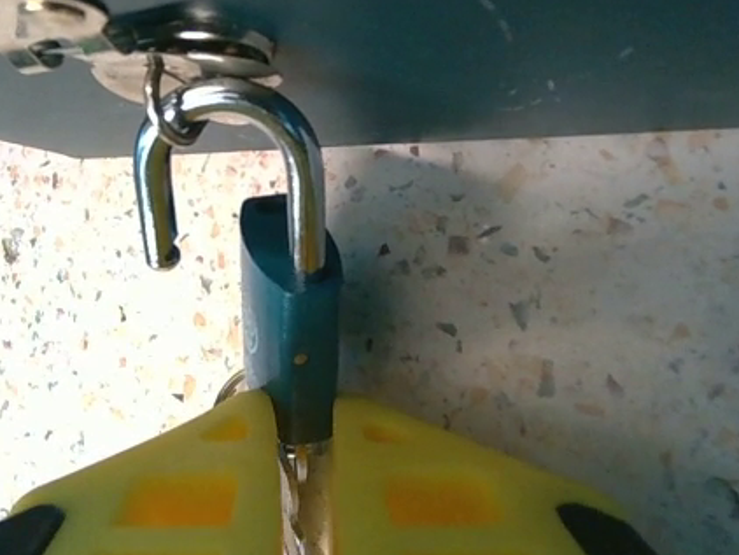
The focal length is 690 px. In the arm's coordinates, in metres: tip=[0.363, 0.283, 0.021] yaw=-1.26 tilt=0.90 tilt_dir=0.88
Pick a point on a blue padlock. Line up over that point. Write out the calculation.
Blue padlock: pixel (291, 303)
Going straight down, the gripper lands at: (348, 426)
Error right in the image ≈ 0.008 m (measured in the arm's xy plane; from this camera angle, the point appears left of the landing spot)
Error up in the image ≈ 0.015 m
Image right, in the arm's axes = (cos(yaw), sin(yaw)) = (cos(-1.26), sin(-1.26)) = (0.306, -0.952)
Image up, in the arm's axes = (-sin(yaw), cos(yaw)) = (0.952, 0.306)
Move = error right × image right + error up × image up = 0.008 × (0.306, -0.952) + 0.015 × (0.952, 0.306) = (0.017, -0.003) m
Goal = tip + move = (0.363, 0.283) + (0.017, -0.003) = (0.380, 0.280) m
Length of the move = √(0.017² + (-0.003)²) = 0.017 m
Lined up already (within 0.02 m)? 0.017 < 0.02, so yes
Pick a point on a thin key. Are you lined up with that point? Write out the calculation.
Thin key: pixel (300, 522)
Going straight down, the gripper lands at: (348, 426)
Error right in the image ≈ -0.004 m
Error up in the image ≈ -0.013 m
Image right, in the arm's axes = (cos(yaw), sin(yaw)) = (cos(-1.26), sin(-1.26)) = (0.306, -0.952)
Image up, in the arm's axes = (-sin(yaw), cos(yaw)) = (0.952, 0.306)
Move = error right × image right + error up × image up = -0.004 × (0.306, -0.952) + (-0.013) × (0.952, 0.306) = (-0.014, 0.000) m
Goal = tip + move = (0.363, 0.283) + (-0.014, 0.000) = (0.349, 0.283) m
Length of the move = √((-0.014)² + 0.000²) = 0.014 m
Lined up (within 0.02 m)? 0.014 < 0.02, so yes
